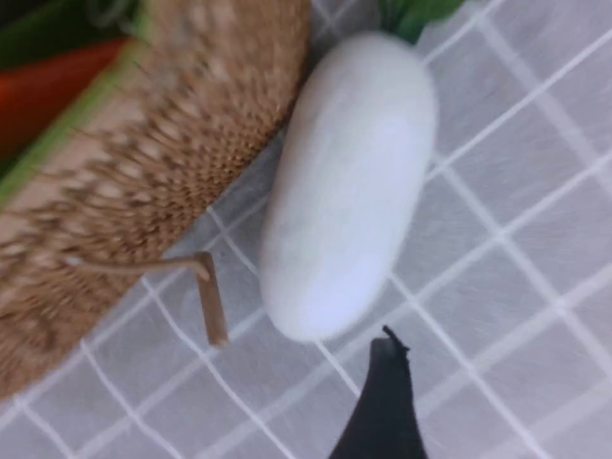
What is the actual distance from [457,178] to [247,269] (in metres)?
0.099

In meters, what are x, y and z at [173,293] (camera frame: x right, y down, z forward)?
(-0.061, 0.030, 0.268)

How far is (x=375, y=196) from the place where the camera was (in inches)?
7.69

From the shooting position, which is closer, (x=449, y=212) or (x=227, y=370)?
(x=449, y=212)

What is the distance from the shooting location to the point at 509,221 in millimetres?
231

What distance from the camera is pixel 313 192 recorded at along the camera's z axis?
19.4cm

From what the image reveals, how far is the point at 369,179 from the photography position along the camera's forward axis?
0.192 metres

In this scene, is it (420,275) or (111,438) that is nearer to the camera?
(420,275)

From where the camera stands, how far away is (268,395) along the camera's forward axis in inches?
10.37

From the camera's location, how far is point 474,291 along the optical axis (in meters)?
0.237

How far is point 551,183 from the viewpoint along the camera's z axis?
0.226m

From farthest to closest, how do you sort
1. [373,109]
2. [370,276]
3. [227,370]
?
[227,370] → [370,276] → [373,109]

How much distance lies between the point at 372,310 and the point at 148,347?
0.356 feet

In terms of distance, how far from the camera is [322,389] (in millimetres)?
257

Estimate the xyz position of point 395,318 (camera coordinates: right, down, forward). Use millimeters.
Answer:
(39, 38, 246)

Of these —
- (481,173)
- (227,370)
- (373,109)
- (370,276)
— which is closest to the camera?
(373,109)

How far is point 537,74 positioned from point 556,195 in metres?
0.048

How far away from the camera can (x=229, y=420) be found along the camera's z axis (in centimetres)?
26.9

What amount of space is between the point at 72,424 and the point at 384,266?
18.3cm

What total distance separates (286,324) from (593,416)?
0.132 metres

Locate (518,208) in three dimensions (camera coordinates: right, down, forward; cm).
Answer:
(8.6, -0.9, 23.0)

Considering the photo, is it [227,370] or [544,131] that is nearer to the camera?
[544,131]

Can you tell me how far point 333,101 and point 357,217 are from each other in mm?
39
